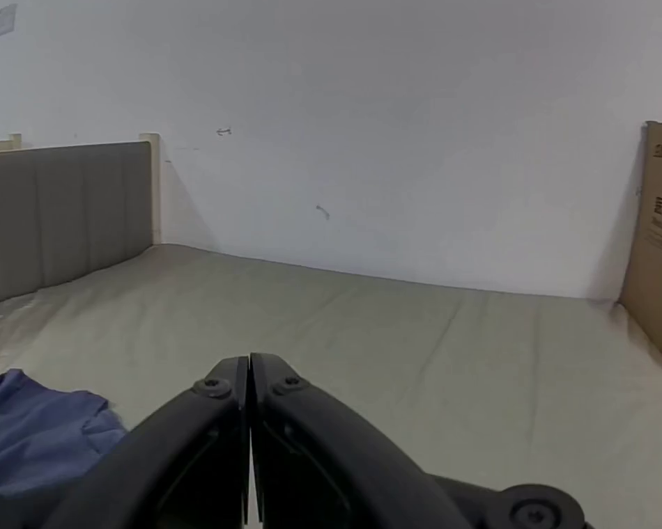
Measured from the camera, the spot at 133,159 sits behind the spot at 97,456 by 68.6 centimeters.
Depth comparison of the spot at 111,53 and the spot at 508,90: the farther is the spot at 111,53.
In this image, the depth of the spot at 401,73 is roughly 97.9 centimeters.
